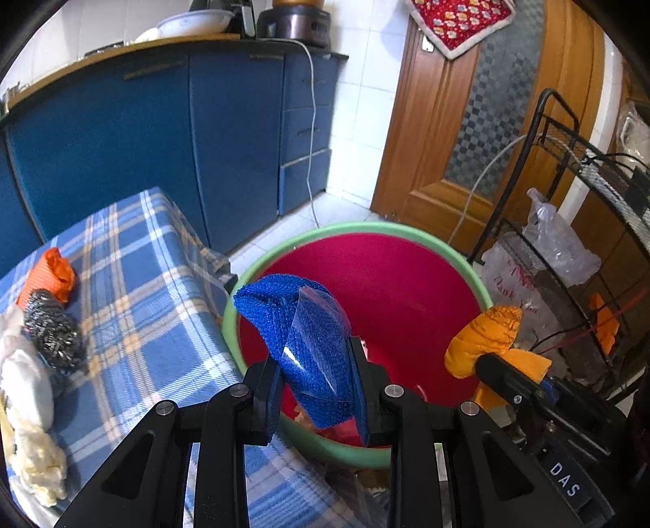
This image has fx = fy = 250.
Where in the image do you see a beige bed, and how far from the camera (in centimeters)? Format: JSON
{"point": null, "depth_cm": null}
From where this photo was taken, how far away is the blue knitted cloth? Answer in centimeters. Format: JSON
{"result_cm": 9.2}
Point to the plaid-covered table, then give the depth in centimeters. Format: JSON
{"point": [134, 293], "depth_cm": 15.7}
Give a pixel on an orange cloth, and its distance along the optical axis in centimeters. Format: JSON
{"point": [484, 337], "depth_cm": 12.8}
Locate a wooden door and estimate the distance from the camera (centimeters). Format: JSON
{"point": [439, 122], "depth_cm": 78.8}
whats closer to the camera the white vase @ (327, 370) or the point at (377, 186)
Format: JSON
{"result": null}
